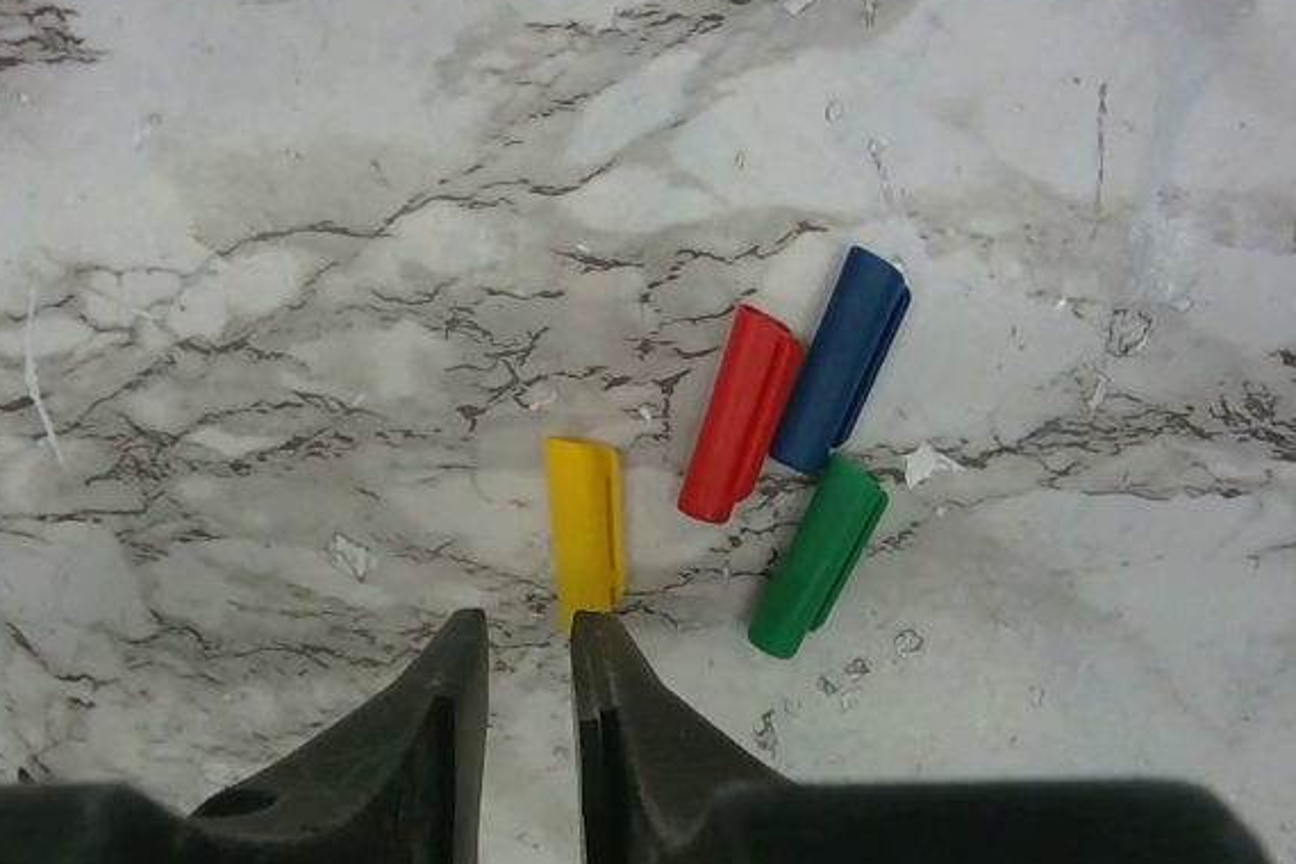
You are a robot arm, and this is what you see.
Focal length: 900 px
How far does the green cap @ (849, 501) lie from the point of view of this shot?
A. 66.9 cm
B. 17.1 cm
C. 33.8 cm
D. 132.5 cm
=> B
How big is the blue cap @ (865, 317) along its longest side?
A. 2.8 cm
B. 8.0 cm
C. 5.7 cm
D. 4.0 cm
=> D
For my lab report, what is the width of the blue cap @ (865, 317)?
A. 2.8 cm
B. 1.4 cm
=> B
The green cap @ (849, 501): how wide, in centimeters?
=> 1.4 cm
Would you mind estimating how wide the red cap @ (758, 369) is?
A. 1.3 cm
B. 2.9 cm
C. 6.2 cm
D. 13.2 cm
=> A
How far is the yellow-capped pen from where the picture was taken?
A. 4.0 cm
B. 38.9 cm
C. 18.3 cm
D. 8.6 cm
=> C
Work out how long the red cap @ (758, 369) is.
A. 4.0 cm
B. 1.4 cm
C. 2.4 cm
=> A
